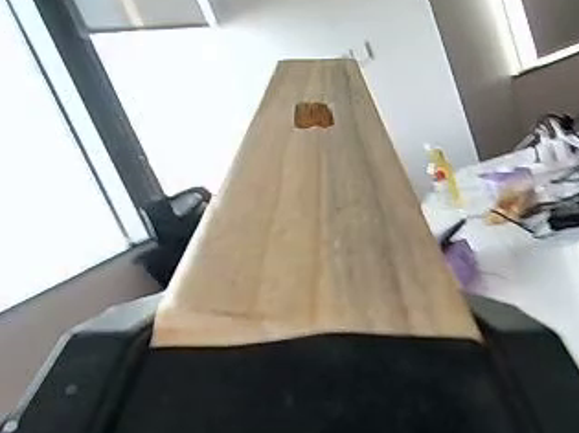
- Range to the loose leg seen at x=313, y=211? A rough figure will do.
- 109 millimetres.
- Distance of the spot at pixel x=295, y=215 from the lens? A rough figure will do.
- 107 millimetres.
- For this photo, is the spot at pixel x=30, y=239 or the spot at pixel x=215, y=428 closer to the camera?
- The spot at pixel x=215, y=428.
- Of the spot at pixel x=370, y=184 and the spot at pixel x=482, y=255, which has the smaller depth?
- The spot at pixel x=370, y=184.
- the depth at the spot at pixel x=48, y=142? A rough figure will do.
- 1979 millimetres.
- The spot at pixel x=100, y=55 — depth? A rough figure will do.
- 2159 millimetres.
